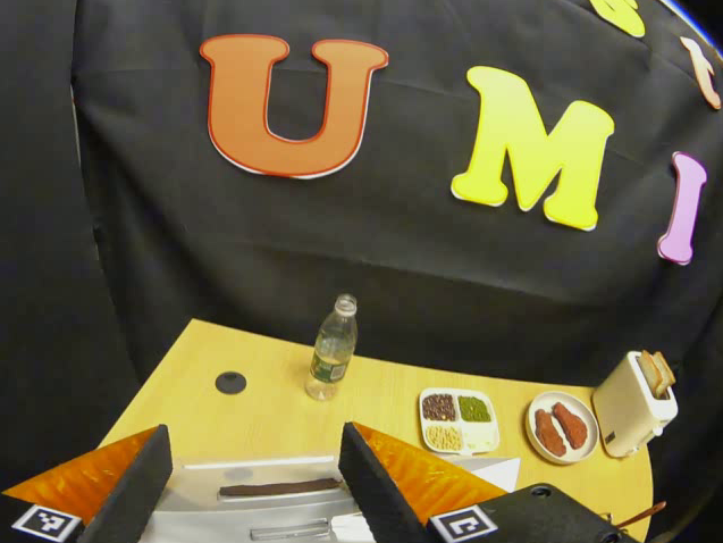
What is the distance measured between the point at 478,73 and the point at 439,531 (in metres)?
0.641

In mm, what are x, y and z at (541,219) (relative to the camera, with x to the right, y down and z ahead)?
(349, -109, 624)

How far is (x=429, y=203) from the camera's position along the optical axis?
0.610 m

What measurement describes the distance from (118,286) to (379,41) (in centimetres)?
74.0

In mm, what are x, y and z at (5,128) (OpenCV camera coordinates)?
(-531, -275, 314)

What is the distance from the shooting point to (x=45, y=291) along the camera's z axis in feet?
1.566

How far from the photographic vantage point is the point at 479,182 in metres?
0.592

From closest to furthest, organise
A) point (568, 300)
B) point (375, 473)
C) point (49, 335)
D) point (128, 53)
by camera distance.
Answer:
point (375, 473), point (128, 53), point (49, 335), point (568, 300)

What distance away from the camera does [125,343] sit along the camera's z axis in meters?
0.707

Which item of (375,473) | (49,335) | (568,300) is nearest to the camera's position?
(375,473)

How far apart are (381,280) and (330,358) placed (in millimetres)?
224

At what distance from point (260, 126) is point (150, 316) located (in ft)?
1.695

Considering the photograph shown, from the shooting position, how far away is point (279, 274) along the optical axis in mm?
652

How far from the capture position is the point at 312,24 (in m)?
0.452

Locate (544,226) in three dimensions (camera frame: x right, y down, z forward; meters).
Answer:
(0.357, -0.096, 0.631)

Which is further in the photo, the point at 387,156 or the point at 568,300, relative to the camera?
the point at 568,300

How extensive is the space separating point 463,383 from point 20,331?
847mm

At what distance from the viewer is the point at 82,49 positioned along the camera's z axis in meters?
0.387

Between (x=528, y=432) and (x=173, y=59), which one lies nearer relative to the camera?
(x=173, y=59)

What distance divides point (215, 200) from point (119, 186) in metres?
0.201

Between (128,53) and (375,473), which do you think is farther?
(128,53)

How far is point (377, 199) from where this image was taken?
60.2cm

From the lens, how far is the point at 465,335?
2.444 ft
